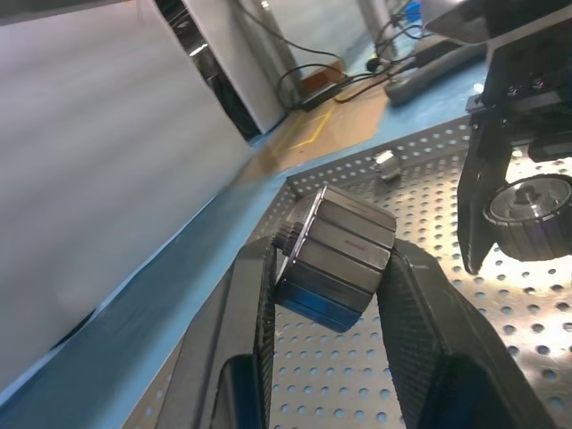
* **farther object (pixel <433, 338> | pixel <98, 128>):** pixel <98, 128>
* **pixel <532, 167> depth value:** 28.9 centimeters
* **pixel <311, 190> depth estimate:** 53.2 centimeters
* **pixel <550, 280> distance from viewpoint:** 21.1 centimeters
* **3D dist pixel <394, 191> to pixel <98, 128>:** 51.0 centimeters
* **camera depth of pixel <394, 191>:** 40.6 centimeters
